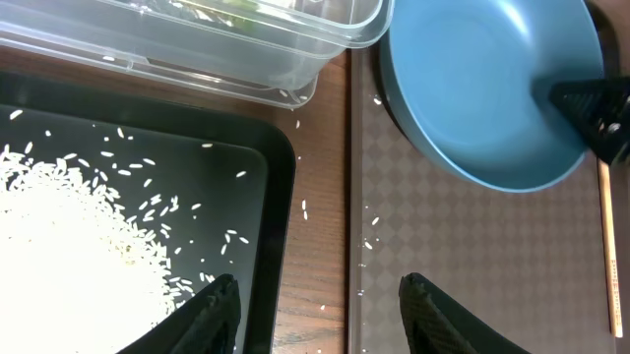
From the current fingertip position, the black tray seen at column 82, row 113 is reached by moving 6in to the left, 1in up and 5in forward.
